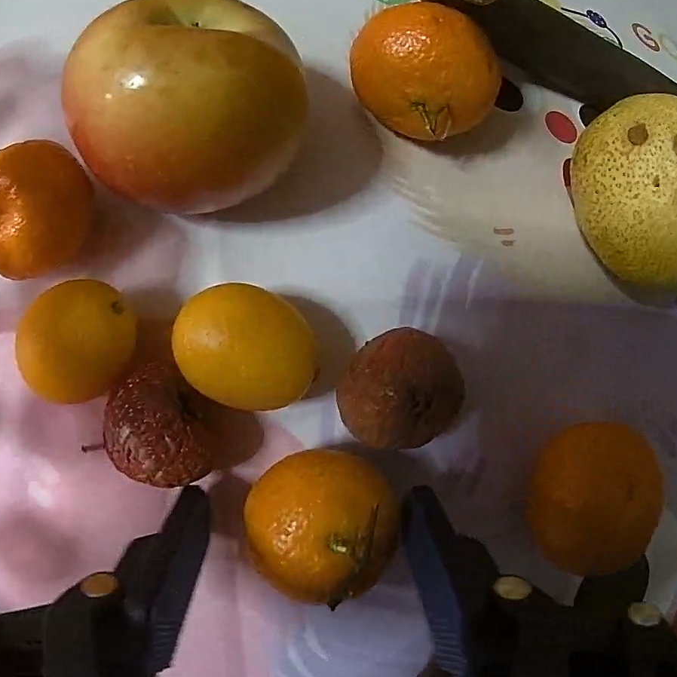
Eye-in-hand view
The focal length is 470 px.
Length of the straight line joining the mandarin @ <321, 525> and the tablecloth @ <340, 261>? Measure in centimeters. 7.1 centimetres.
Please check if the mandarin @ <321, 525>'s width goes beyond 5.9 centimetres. No.
